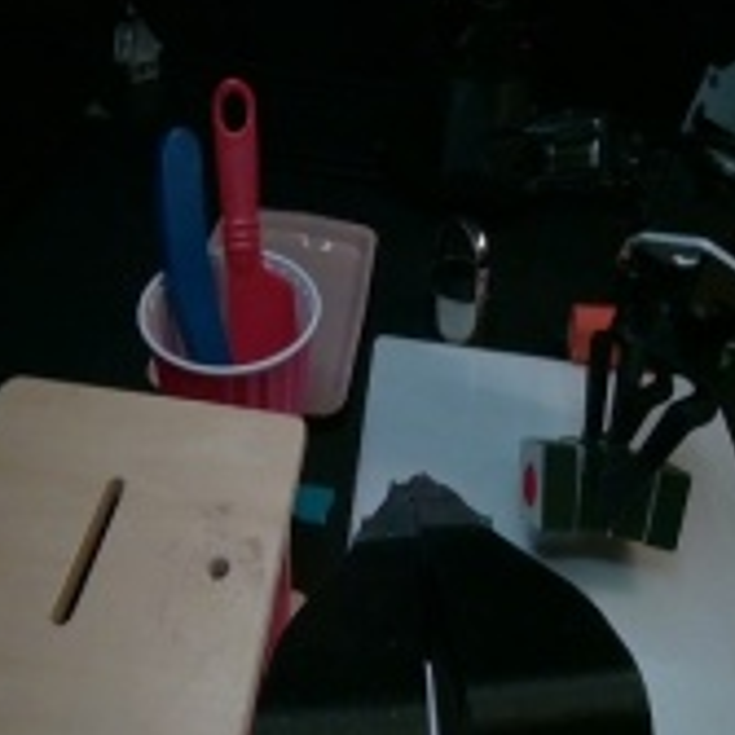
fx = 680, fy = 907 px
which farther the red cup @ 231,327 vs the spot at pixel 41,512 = the red cup @ 231,327
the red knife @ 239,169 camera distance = 363 millimeters
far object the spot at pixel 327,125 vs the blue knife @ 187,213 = the spot at pixel 327,125
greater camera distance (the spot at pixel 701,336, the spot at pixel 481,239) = the spot at pixel 481,239
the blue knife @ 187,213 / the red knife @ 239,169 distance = 32 millimeters
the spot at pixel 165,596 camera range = 235 millimeters
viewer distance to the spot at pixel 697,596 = 381 millimeters
